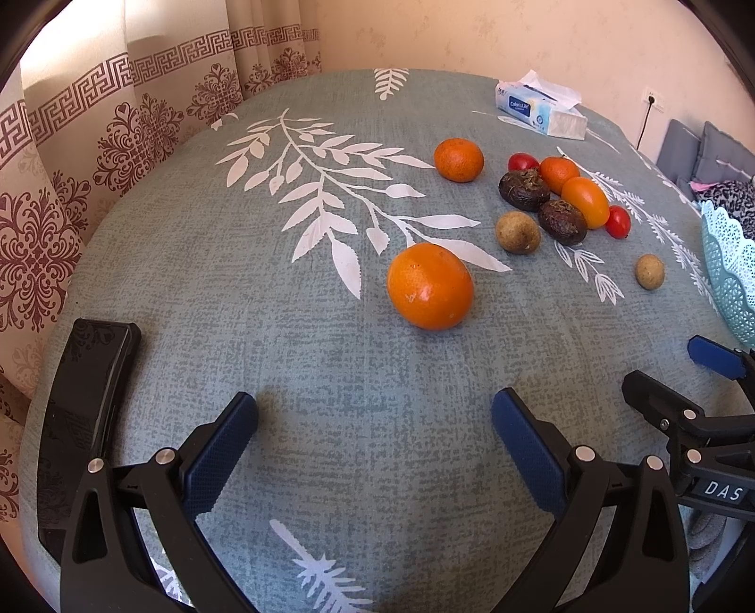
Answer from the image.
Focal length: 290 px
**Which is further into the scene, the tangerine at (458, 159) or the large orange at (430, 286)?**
I'd go with the tangerine.

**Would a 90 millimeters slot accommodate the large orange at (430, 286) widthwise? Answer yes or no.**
yes

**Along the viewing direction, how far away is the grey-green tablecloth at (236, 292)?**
Somewhere near 145 millimeters.

